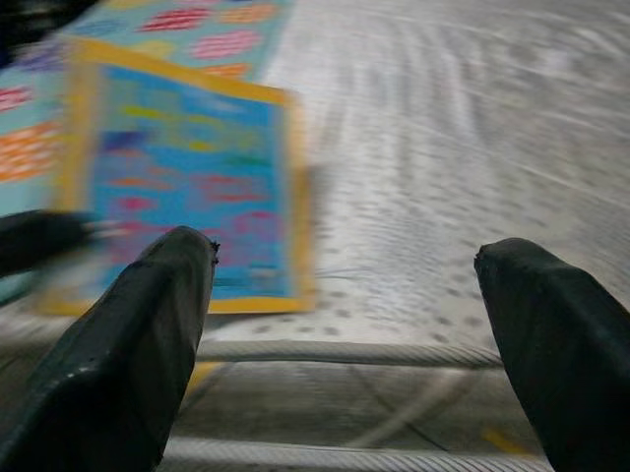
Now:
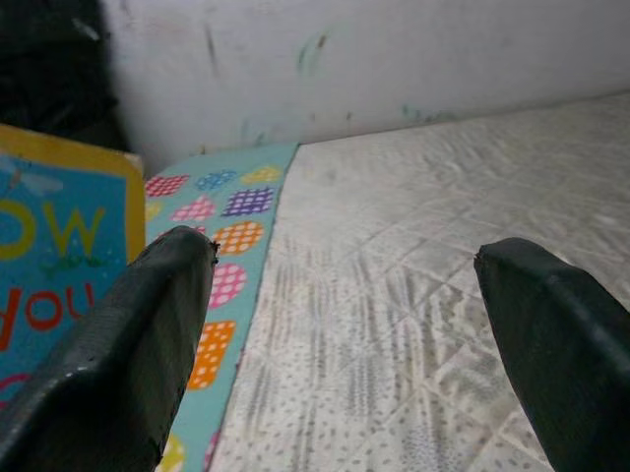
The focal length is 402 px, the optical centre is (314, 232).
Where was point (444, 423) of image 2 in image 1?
[482, 109]
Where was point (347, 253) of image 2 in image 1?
[374, 20]
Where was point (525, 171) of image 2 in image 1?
out of view
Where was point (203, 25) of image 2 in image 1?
out of view
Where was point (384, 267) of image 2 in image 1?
[415, 27]
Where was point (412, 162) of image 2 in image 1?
out of view
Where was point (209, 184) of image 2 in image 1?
out of view
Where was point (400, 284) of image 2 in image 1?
[433, 36]
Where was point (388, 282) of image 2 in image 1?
[419, 35]
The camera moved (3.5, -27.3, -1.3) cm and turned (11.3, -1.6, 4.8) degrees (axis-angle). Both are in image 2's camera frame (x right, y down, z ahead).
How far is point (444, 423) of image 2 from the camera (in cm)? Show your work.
Match in image 1: (482, 109)
Lens distortion: small
Without the rotation = (482, 109) rotated by (-11.3, 1.6, -4.8) degrees = (481, 177)
Shift in y = 177 − 423 = -246 px
Pixels from centre = 177 − 232 = -55 px
Depth = (focal length × move down − pixels from centre × move ahead) ÷ shift = (402 × (-27.3) − (-55) × (-1.3)) ÷ (-246) = (-10974.6 − 71.5) ÷ (-246) = -11046.1 ÷ (-246) = 44.9 cm
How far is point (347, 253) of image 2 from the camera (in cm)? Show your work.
Match in image 1: (374, 20)
Lens distortion: small
Without the rotation = (374, 20) rotated by (-11.3, 1.6, -4.8) degrees = (367, 108)
Shift in y = 108 − 253 = -145 px
Pixels from centre = 108 − 232 = -124 px
Depth = (focal length × move down − pixels from centre × move ahead) ÷ shift = (402 × (-27.3) − (-124) × (-1.3)) ÷ (-145) = (-10974.6 − 161.2) ÷ (-145) = -11135.8 ÷ (-145) = 76.8 cm
